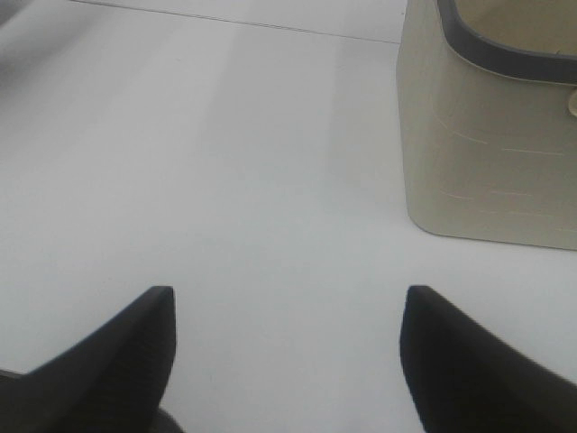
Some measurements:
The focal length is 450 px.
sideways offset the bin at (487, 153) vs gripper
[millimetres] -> Right by 159 millimetres.
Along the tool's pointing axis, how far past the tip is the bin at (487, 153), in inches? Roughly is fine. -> 9 inches.
